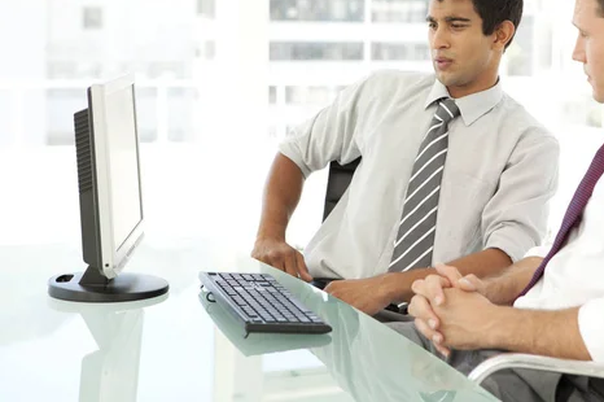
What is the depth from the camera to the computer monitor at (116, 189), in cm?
275.8
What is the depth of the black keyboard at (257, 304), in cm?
267.4
